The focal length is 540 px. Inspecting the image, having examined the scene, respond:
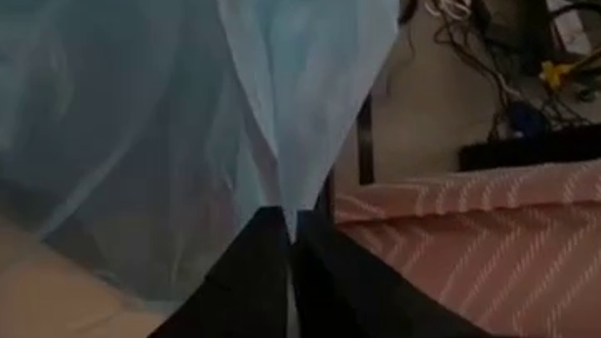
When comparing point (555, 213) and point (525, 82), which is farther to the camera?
point (525, 82)

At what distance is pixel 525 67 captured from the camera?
2434 millimetres

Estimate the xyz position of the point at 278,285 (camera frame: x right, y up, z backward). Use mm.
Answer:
(-3, -15, -72)

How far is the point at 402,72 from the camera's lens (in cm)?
193.8

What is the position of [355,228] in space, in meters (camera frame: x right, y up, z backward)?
(0.115, -0.130, -1.223)

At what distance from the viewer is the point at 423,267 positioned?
3.588 ft

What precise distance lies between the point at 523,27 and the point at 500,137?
567mm

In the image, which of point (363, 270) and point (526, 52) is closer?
point (363, 270)

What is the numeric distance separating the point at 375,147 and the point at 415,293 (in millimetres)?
1731

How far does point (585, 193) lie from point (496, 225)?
0.501 feet

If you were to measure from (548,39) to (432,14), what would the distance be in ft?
2.012

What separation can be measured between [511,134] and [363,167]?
932mm

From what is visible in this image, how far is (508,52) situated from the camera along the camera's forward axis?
2.431 m

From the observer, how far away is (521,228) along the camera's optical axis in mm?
971

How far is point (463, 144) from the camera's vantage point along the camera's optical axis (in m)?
2.151

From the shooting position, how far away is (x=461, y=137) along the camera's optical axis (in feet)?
7.054

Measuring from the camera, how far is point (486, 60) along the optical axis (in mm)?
2341

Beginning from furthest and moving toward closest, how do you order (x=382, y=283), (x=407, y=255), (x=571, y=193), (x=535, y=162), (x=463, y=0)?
(x=463, y=0) > (x=535, y=162) > (x=407, y=255) > (x=571, y=193) > (x=382, y=283)

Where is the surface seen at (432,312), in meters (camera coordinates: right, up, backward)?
(0.015, -0.017, -0.067)

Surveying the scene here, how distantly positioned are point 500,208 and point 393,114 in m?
0.910

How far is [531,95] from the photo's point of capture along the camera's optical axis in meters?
2.427

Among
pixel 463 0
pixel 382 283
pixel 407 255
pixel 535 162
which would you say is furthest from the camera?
pixel 463 0

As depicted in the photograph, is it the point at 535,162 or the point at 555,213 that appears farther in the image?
the point at 535,162
